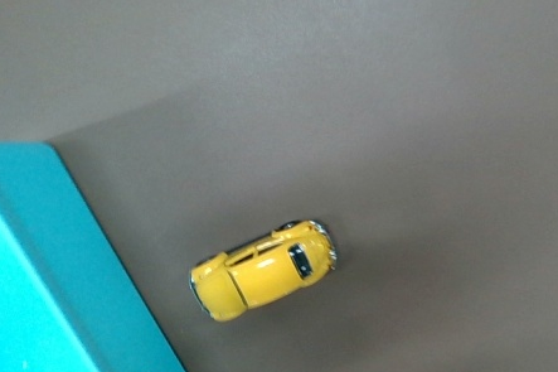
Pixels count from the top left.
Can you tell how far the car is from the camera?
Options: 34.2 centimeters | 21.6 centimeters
34.2 centimeters
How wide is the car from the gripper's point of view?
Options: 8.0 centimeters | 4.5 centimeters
4.5 centimeters
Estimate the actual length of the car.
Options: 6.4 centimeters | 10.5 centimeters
10.5 centimeters
